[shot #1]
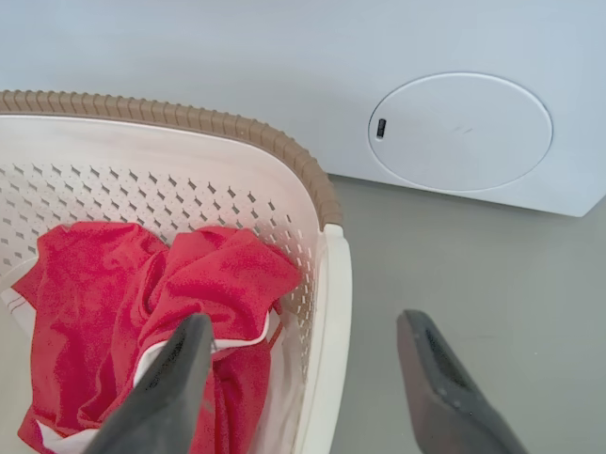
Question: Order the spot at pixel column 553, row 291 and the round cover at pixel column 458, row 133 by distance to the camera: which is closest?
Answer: The round cover at pixel column 458, row 133

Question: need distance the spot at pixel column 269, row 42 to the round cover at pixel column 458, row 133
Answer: Approximately 114 mm

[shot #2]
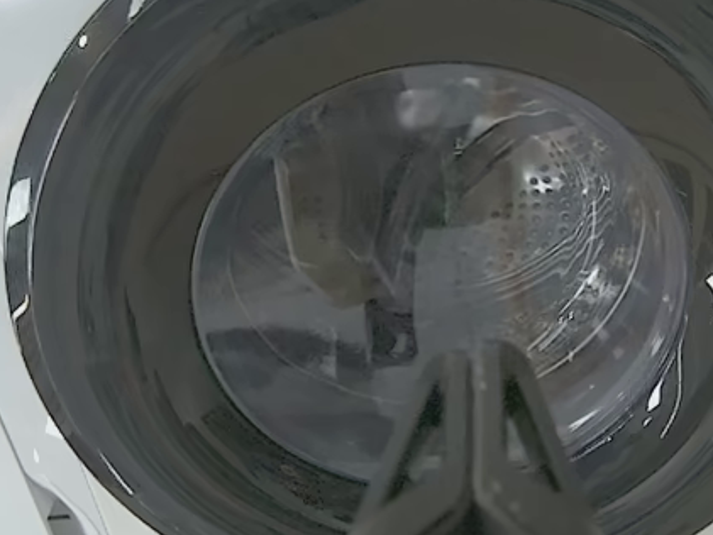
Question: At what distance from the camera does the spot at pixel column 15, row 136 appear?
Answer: Approximately 447 mm

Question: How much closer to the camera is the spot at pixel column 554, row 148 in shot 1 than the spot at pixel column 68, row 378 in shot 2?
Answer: 245 mm

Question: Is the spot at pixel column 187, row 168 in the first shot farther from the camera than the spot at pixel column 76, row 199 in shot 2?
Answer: No

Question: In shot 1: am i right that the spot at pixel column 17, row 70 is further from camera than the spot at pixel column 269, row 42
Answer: Yes

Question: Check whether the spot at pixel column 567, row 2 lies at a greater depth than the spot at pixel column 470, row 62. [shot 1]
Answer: No

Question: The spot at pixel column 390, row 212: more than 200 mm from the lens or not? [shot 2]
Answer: Yes

